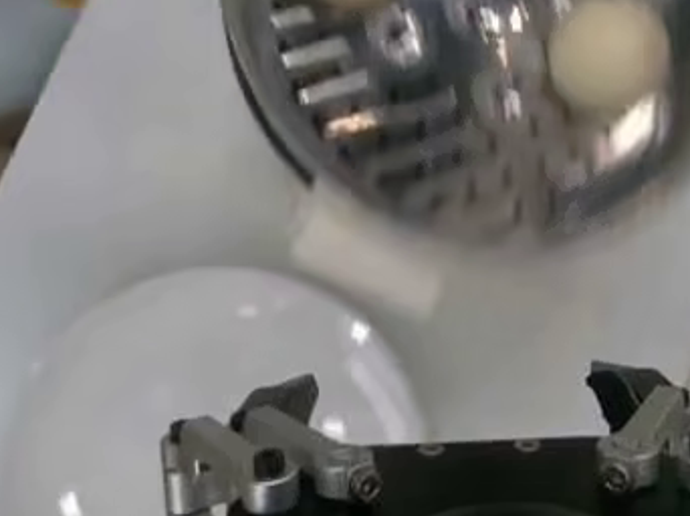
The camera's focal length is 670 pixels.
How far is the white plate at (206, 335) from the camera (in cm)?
47.7
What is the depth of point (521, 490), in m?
0.15
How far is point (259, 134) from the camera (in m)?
0.53
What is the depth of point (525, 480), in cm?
14.9
